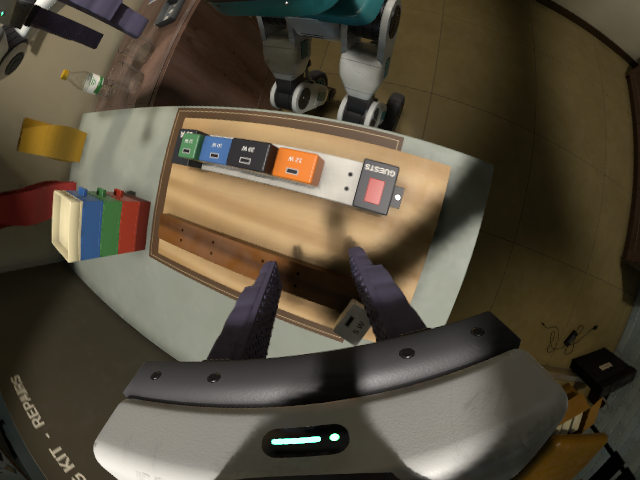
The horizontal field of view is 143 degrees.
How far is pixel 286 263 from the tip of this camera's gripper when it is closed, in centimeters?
16.4

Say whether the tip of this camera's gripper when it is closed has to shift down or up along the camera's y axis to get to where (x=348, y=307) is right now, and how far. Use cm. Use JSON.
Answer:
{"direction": "down", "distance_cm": 6.2}

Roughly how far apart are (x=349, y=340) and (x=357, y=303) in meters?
0.047

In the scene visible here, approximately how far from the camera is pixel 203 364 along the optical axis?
7.3 centimetres

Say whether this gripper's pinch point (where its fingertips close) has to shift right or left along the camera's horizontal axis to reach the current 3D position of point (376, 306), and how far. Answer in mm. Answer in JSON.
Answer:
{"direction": "right", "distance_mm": 30}

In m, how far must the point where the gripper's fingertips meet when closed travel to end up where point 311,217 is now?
0.175

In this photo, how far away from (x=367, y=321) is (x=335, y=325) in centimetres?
4.1

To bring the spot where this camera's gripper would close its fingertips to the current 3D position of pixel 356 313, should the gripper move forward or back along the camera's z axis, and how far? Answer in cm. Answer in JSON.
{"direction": "forward", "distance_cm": 9.1}

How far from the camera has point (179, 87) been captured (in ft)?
1.895

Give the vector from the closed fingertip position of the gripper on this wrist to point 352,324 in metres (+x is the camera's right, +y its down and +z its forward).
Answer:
(0.043, 0.079, 0.090)

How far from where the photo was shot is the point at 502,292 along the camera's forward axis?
3.459ft

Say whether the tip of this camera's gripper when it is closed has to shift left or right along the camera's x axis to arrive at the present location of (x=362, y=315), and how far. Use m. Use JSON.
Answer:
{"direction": "right", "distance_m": 0.055}

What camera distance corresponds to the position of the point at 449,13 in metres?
0.944

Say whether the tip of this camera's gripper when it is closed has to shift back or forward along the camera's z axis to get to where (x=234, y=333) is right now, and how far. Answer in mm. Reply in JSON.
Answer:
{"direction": "back", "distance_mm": 99}

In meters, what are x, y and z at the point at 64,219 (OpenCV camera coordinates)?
(-0.501, -0.040, 0.325)

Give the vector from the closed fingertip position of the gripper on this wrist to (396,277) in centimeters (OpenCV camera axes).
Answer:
(11.2, 3.0, 14.3)

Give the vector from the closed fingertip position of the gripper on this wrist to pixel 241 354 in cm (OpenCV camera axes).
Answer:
(-2.8, 2.4, -11.3)

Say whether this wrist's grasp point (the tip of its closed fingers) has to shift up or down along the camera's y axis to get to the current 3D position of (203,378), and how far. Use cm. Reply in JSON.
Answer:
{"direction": "down", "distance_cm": 2.1}

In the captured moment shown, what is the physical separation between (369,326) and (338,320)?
0.043 meters

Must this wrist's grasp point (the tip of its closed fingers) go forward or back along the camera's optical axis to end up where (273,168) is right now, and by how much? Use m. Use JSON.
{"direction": "forward", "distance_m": 0.085}
